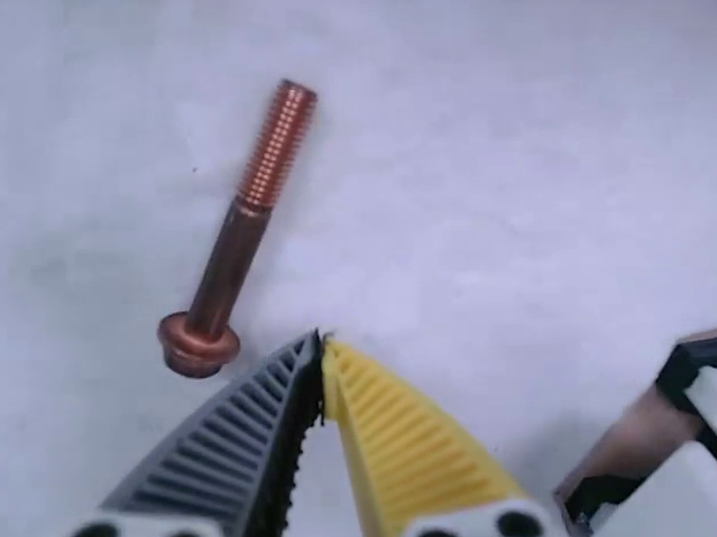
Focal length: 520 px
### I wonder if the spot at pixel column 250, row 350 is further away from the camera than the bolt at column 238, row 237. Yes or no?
Yes

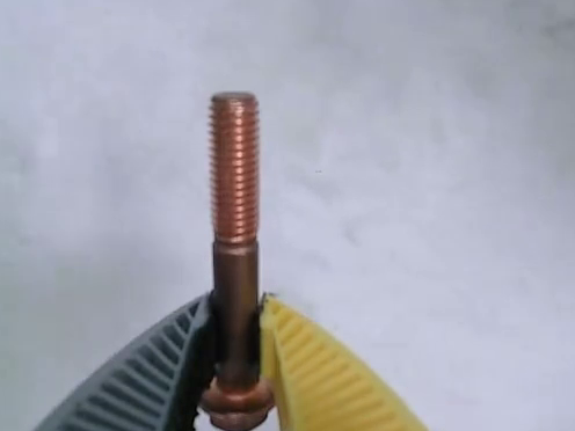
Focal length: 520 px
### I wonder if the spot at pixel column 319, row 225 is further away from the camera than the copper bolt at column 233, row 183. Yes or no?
Yes

